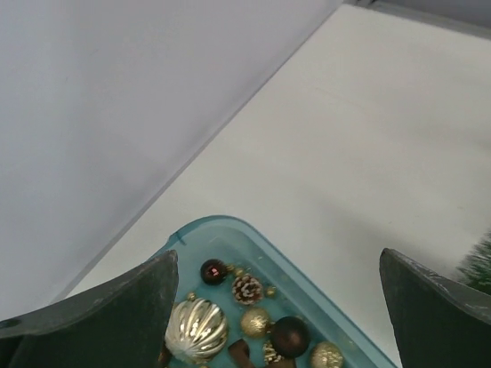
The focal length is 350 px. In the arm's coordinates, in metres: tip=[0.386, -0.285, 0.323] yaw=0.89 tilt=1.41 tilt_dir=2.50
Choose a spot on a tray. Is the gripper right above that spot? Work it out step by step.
Tray: at (227, 239)
Going straight down, the gripper lands at: (341, 353)
Offset right in the picture ≈ -0.132 m
Offset up in the picture ≈ 0.141 m
Picture right, in the arm's axes = (cos(yaw), sin(yaw)) = (cos(0.89), sin(0.89)) = (0.629, 0.777)
Picture up, in the arm's axes = (-sin(yaw), cos(yaw)) = (-0.777, 0.629)
Move = offset right × picture right + offset up × picture up = -0.132 × (0.629, 0.777) + 0.141 × (-0.777, 0.629) = (-0.193, -0.014) m
Goal = tip + move = (0.386, -0.285) + (-0.193, -0.014) = (0.193, -0.299) m
Distance to move = √((-0.193)² + (-0.014)²) = 0.194 m
Lined up (within 0.02 m)? 0.194 ≥ 0.02, so no
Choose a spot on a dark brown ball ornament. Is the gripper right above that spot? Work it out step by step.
Dark brown ball ornament: at (290, 338)
Going straight down, the gripper lands at: (341, 353)
Offset right in the picture ≈ -0.055 m
Offset up in the picture ≈ 0.017 m
Picture right, in the arm's axes = (cos(yaw), sin(yaw)) = (cos(0.89), sin(0.89)) = (0.629, 0.777)
Picture up, in the arm's axes = (-sin(yaw), cos(yaw)) = (-0.777, 0.629)
Move = offset right × picture right + offset up × picture up = -0.055 × (0.629, 0.777) + 0.017 × (-0.777, 0.629) = (-0.048, -0.032) m
Goal = tip + move = (0.386, -0.285) + (-0.048, -0.032) = (0.338, -0.317) m
Distance to move = √((-0.048)² + (-0.032)²) = 0.058 m
Lined up (within 0.02 m)? 0.058 ≥ 0.02, so no
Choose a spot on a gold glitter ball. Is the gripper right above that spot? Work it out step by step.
Gold glitter ball: at (256, 320)
Going straight down, the gripper lands at: (341, 353)
Offset right in the picture ≈ -0.097 m
Offset up in the picture ≈ 0.041 m
Picture right, in the arm's axes = (cos(yaw), sin(yaw)) = (cos(0.89), sin(0.89)) = (0.629, 0.777)
Picture up, in the arm's axes = (-sin(yaw), cos(yaw)) = (-0.777, 0.629)
Move = offset right × picture right + offset up × picture up = -0.097 × (0.629, 0.777) + 0.041 × (-0.777, 0.629) = (-0.093, -0.050) m
Goal = tip + move = (0.386, -0.285) + (-0.093, -0.050) = (0.293, -0.335) m
Distance to move = √((-0.093)² + (-0.050)²) = 0.106 m
Lined up (within 0.02 m)? 0.106 ≥ 0.02, so no
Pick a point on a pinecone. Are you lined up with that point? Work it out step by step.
Pinecone: at (246, 288)
Going straight down, the gripper lands at: (341, 353)
Offset right in the picture ≈ -0.110 m
Offset up in the picture ≈ 0.081 m
Picture right, in the arm's axes = (cos(yaw), sin(yaw)) = (cos(0.89), sin(0.89)) = (0.629, 0.777)
Picture up, in the arm's axes = (-sin(yaw), cos(yaw)) = (-0.777, 0.629)
Move = offset right × picture right + offset up × picture up = -0.110 × (0.629, 0.777) + 0.081 × (-0.777, 0.629) = (-0.132, -0.035) m
Goal = tip + move = (0.386, -0.285) + (-0.132, -0.035) = (0.254, -0.320) m
Distance to move = √((-0.132)² + (-0.035)²) = 0.137 m
Lined up (within 0.02 m)? 0.137 ≥ 0.02, so no
